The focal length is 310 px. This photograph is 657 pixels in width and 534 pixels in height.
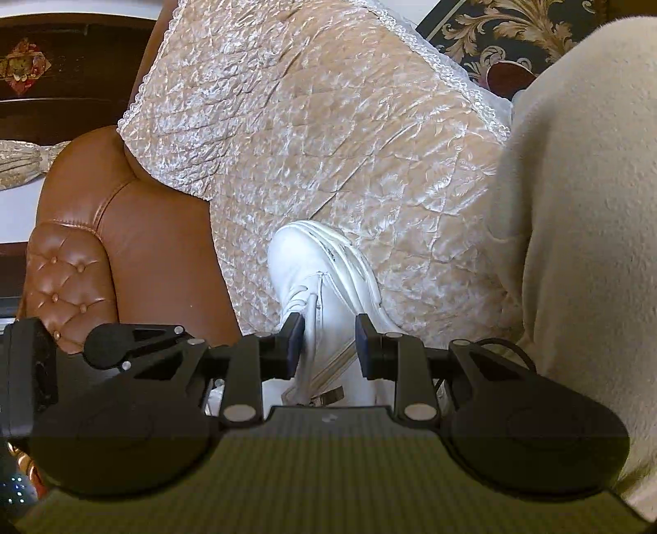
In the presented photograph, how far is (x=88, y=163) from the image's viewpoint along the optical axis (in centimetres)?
61.6

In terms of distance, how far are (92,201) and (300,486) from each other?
2.731ft

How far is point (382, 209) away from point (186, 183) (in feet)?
1.70

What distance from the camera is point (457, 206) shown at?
251mm

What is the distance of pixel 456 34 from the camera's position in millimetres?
558

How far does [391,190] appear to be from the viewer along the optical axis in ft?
0.97

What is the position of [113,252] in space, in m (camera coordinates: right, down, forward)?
(-0.502, -0.019, 0.577)

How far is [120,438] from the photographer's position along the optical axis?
0.04 metres

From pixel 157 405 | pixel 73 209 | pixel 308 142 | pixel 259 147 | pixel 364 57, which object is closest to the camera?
pixel 157 405

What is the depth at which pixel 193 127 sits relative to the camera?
53.3cm

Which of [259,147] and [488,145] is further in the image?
[259,147]

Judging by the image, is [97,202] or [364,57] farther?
[97,202]

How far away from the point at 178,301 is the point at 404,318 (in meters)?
0.47

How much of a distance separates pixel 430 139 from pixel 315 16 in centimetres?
30.3

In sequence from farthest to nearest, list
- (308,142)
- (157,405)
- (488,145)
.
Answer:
(308,142) > (488,145) > (157,405)

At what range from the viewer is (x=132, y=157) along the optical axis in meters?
0.65

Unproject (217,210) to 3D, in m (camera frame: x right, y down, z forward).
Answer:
(-0.247, -0.108, 0.620)

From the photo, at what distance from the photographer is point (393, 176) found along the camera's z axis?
292 mm

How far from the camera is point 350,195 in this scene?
1.092ft

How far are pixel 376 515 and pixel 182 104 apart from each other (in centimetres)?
65.9

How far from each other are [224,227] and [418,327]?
0.44 metres

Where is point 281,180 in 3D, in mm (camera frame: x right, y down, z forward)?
(-72, -115, 425)

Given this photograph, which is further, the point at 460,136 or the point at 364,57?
the point at 364,57
